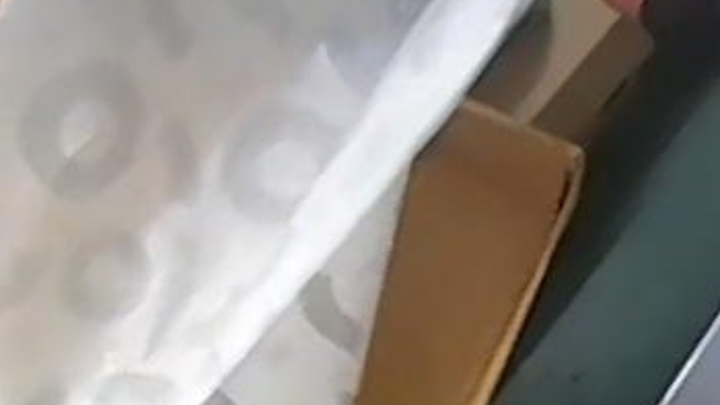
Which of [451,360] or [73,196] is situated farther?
[451,360]

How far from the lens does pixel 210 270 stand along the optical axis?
50.2 cm

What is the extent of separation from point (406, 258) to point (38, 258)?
0.491 ft

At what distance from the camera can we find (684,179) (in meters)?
0.641

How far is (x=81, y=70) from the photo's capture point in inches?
17.87

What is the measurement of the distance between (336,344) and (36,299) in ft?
0.374

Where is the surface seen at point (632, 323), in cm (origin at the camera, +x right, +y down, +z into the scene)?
(13.9, 6.2, 66.6)

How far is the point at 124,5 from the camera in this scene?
45.5 cm

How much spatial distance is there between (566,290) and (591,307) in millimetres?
15

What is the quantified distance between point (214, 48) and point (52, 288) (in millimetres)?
107

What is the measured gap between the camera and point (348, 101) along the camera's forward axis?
518 millimetres

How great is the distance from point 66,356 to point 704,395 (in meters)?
0.325

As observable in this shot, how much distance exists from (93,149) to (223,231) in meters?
0.065

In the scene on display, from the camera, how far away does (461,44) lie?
45.9 cm

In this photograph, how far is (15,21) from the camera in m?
0.437

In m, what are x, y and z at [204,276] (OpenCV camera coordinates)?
(-0.060, 0.029, 0.501)

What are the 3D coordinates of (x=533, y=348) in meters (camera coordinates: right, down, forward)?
(0.091, 0.077, 0.684)

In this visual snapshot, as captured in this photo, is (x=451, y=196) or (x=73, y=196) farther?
(x=451, y=196)

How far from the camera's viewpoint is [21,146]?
452 millimetres

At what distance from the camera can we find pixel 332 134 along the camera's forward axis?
0.516 metres
